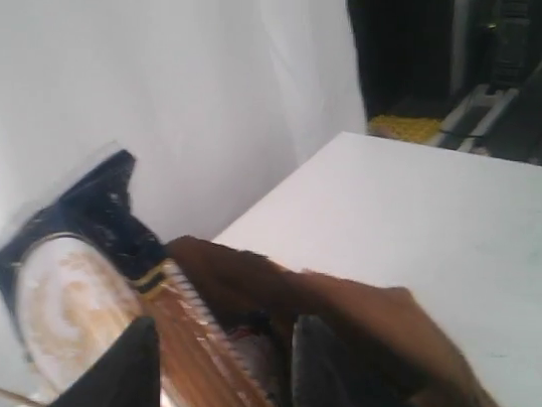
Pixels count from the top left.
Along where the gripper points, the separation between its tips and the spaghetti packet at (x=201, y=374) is 5 centimeters.
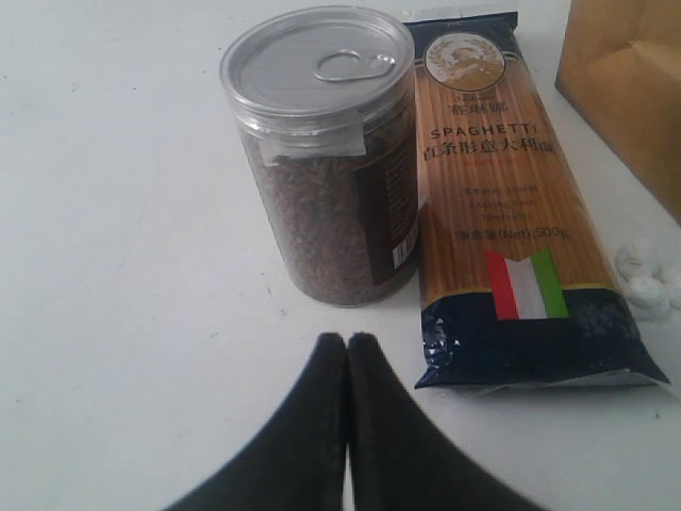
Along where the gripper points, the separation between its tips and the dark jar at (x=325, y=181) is 9 centimeters.
